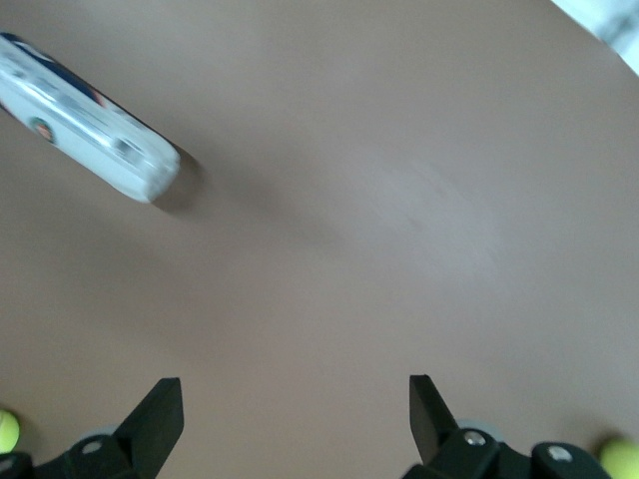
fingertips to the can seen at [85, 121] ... 370 mm
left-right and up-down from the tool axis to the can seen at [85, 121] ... left: 228 mm, up: 155 mm
